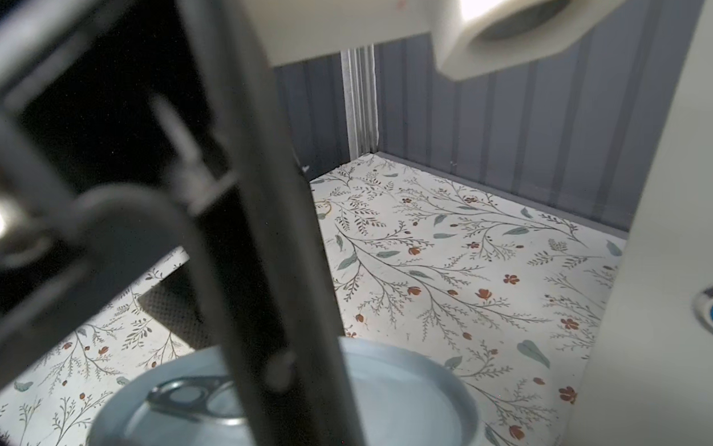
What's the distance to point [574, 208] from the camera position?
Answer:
I'd estimate 60.0 cm.
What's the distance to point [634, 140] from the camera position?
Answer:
I'd estimate 51.6 cm.
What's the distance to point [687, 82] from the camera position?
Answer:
I'd estimate 16.9 cm.
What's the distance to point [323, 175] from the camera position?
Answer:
I'd estimate 74.2 cm.
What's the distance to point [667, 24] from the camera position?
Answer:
I'd estimate 45.6 cm.
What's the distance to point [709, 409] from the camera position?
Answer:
I'd estimate 21.0 cm.
